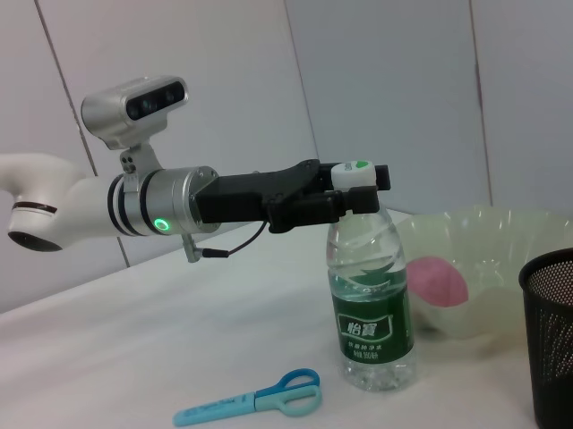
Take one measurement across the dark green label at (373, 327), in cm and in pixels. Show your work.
Real size ≈ 5.4 cm
Opposite edges: (339, 331), (410, 323)
Size in the image = √((410 - 339)² + (331 - 323)²) = 71 px
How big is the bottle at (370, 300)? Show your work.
Real size ≈ 13.8 cm
Opposite edges: (358, 214), (384, 389)
Size in the image = √((384 - 358)² + (389 - 214)²) = 177 px
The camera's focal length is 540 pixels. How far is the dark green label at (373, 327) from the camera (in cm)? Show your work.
Depth = focal length · real size / size in the image = 540 · 5.4 / 71 = 41.1 cm
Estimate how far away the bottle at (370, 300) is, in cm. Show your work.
Depth = focal length · real size / size in the image = 540 · 13.8 / 177 = 42.1 cm
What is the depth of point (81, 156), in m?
0.800
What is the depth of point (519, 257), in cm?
54.9
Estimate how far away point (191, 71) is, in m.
0.852
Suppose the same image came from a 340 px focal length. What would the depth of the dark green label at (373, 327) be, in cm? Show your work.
Depth = focal length · real size / size in the image = 340 · 5.4 / 71 = 25.9 cm
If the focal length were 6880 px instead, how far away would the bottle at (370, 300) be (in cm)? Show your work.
Depth = focal length · real size / size in the image = 6880 · 13.8 / 177 = 536.4 cm
